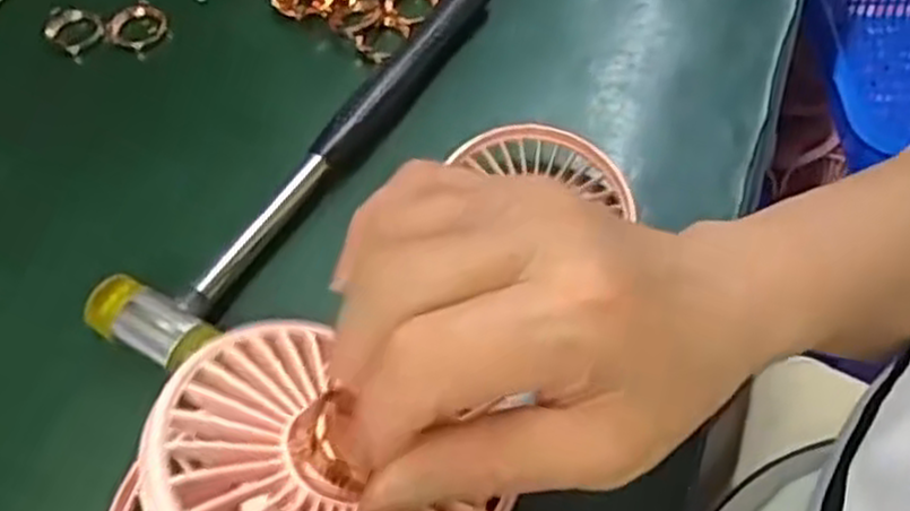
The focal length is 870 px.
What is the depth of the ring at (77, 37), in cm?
45.0
